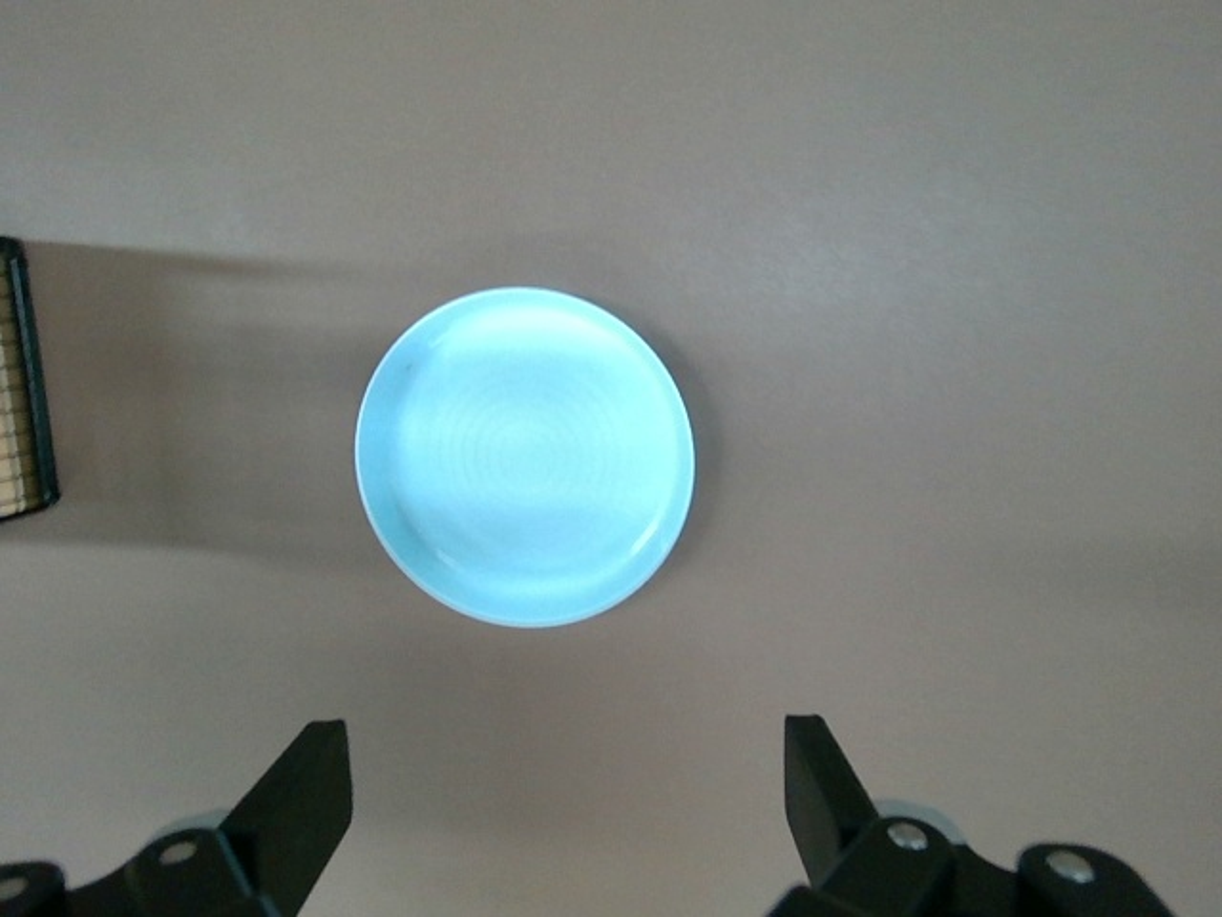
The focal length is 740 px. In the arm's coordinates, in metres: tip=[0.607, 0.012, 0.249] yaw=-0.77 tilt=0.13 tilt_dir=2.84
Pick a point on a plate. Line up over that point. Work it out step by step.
Plate: at (527, 457)
Going straight down, the gripper lands at: (643, 488)
Gap right in the picture: about -0.066 m
Gap up in the picture: about 0.017 m
Picture right, in the arm's axes = (cos(yaw), sin(yaw)) = (cos(-0.77), sin(-0.77)) = (0.718, -0.696)
Picture up, in the arm's axes = (-sin(yaw), cos(yaw)) = (0.696, 0.718)
Move = gap right * picture right + gap up * picture up = -0.066 * (0.718, -0.696) + 0.017 * (0.696, 0.718) = (-0.036, 0.058) m
New position = tip + move = (0.607, 0.012) + (-0.036, 0.058) = (0.571, 0.070) m
Length of the move = sqrt((-0.036)^2 + 0.058^2) = 0.068 m
Lined up before moving (within 0.02 m)? 0.068 >= 0.02, so no
